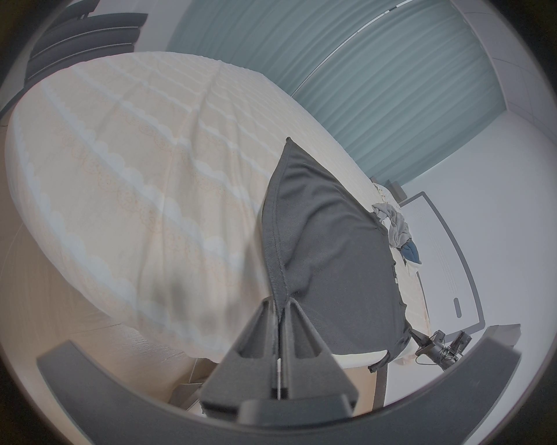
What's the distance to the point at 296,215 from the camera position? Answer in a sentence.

Along the camera's viewing axis, the point at 296,215 is 0.207 m out.

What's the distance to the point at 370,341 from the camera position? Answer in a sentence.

Along the camera's viewing axis, the point at 370,341 is 0.188 m out.

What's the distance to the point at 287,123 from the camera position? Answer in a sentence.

Along the camera's viewing axis, the point at 287,123 is 0.463 m out.

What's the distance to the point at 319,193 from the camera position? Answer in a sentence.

Along the camera's viewing axis, the point at 319,193 is 0.291 m out.

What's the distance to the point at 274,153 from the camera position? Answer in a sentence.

Along the camera's viewing axis, the point at 274,153 is 0.287 m out.

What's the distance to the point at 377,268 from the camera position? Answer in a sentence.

Along the camera's viewing axis, the point at 377,268 is 0.334 m out.

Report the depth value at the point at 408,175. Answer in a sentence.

The point at 408,175 is at a depth of 1.521 m.

